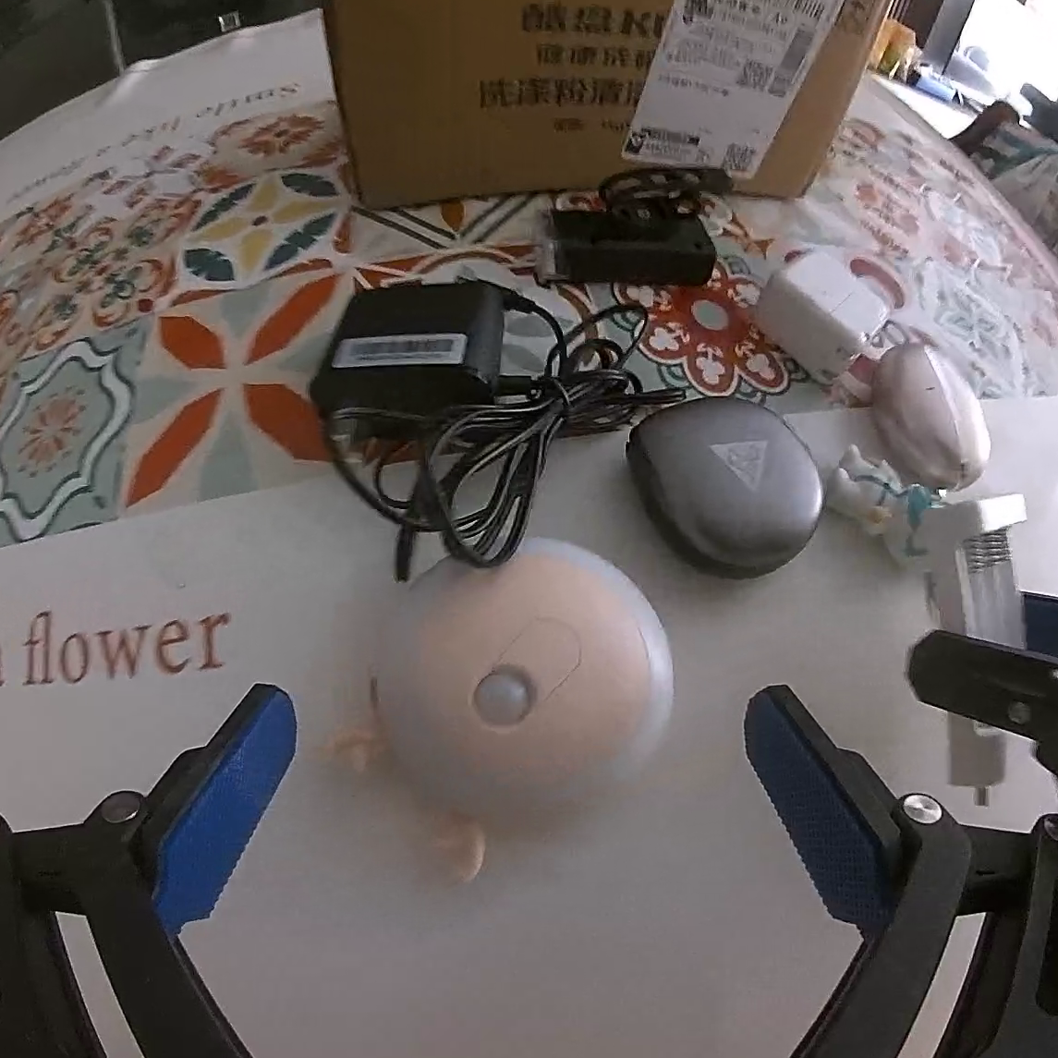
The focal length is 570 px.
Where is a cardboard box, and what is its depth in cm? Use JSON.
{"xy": [581, 52], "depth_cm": 15.9}
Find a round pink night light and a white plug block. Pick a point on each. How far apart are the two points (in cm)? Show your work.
Round pink night light: at (526, 689), depth ≈ 11.6 cm
White plug block: at (826, 306), depth ≈ 17.3 cm
Gap in the image plane ≈ 15.9 cm
Depth gap = 17.3 − 11.6 = 5.7 cm
Total distance = √(gap in the image plane² + depth gap²) = √(15.9² + 5.7²) = 16.9 cm
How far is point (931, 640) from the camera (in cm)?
11.1
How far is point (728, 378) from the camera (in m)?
0.193
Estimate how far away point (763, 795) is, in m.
0.139
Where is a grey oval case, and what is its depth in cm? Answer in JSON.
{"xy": [724, 491], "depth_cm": 14.4}
